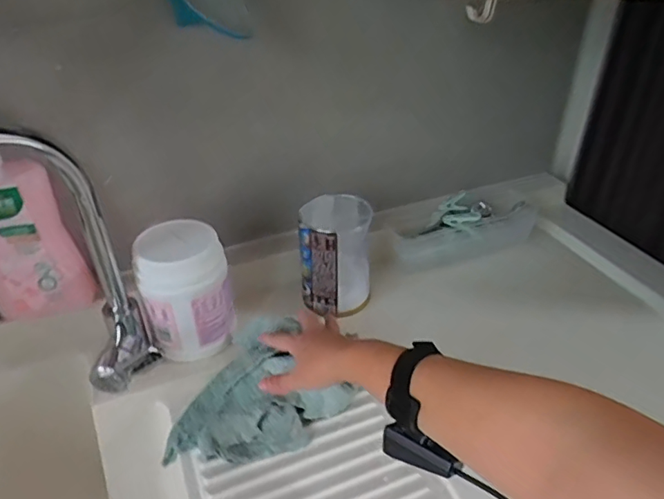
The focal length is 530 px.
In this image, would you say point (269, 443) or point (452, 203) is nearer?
point (269, 443)

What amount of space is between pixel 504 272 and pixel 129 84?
0.623m

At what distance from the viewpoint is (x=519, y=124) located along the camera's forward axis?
106.2 cm

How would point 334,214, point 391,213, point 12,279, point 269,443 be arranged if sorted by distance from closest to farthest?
point 269,443, point 12,279, point 334,214, point 391,213

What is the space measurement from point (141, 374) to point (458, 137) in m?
0.810

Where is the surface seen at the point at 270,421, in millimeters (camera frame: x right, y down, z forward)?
(-68, 188, 574)

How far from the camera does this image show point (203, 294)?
0.625 meters

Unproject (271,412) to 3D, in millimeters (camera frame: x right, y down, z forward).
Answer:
(-66, 180, 577)

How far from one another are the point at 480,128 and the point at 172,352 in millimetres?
759

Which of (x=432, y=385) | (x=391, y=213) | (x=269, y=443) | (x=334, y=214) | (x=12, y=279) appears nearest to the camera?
(x=432, y=385)

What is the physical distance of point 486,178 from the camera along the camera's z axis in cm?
118.6

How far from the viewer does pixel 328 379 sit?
499 millimetres

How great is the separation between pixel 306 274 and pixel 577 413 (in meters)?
0.439

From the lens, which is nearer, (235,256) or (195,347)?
(195,347)

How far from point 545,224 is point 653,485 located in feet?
2.271

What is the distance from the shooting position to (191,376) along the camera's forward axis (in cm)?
66.2

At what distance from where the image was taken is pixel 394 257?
2.605 feet

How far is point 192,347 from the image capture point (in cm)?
65.6

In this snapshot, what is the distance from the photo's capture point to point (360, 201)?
74.3 cm

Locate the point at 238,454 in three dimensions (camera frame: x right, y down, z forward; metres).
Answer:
(-0.101, 0.220, 0.560)

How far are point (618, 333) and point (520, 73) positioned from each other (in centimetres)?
50.4

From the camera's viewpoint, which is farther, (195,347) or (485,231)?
(485,231)

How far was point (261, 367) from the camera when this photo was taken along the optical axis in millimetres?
614
